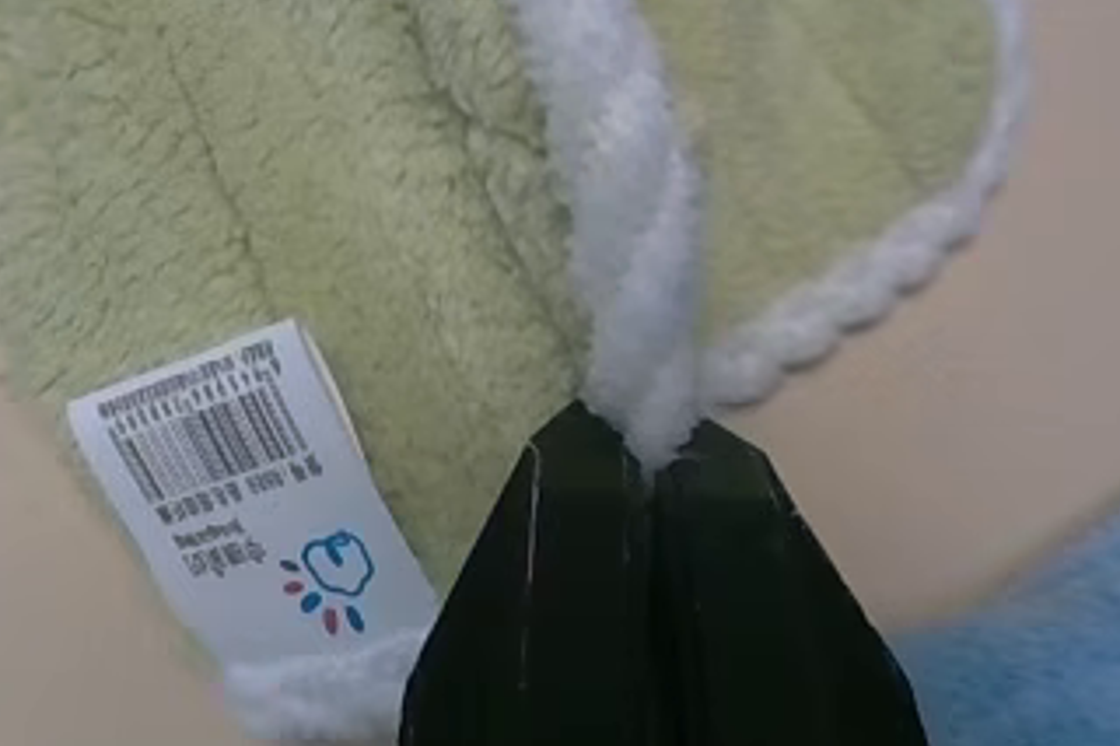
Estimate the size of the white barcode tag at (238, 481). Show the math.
Real size ≈ 3.3 cm
Endpoints: (181, 362), (321, 652)
Apparent size = √((321 − 181)² + (652 − 362)²) = 322 px
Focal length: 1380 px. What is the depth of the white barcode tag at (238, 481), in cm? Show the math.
Depth = focal length × real size / apparent size = 1380 × 3.3 / 322 = 14.1 cm
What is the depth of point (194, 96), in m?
0.142
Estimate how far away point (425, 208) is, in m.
0.138
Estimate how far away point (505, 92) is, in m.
0.133
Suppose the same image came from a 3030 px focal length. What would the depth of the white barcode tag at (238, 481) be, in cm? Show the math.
Depth = focal length × real size / apparent size = 3030 × 3.3 / 322 = 31.1 cm
